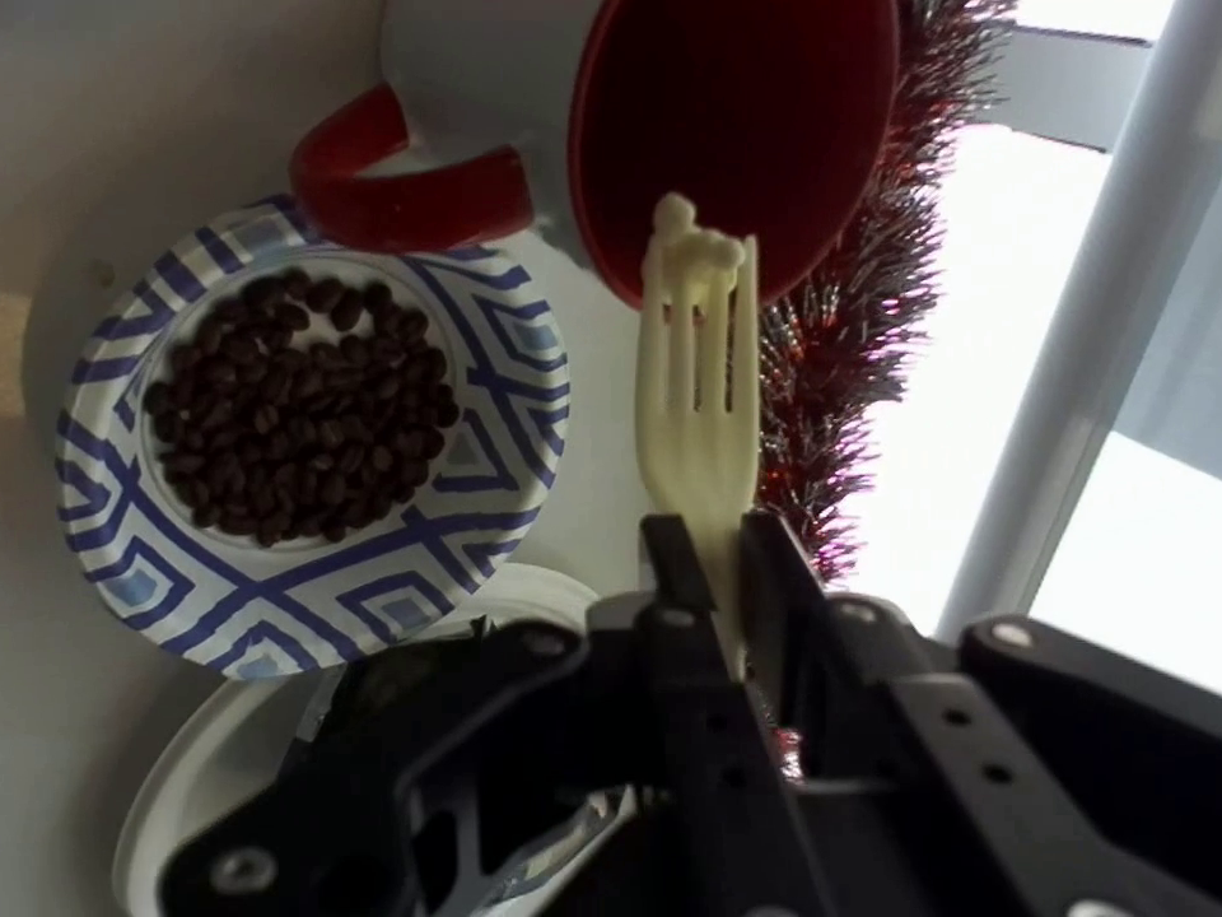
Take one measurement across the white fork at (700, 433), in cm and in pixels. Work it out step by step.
Actual size ≈ 2.2 cm
Edges: (637, 433), (759, 433)
Size in the image = 759 − 637 = 122 px
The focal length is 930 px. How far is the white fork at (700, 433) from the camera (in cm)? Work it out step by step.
Distance from the camera = focal length × actual size / size in the image = 930 × 2.2 / 122 = 16.8 cm
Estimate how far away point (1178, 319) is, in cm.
40.1
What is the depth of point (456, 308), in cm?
28.6
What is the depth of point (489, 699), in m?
0.107
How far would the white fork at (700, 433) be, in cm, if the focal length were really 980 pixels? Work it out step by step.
Distance from the camera = focal length × actual size / size in the image = 980 × 2.2 / 122 = 17.7 cm
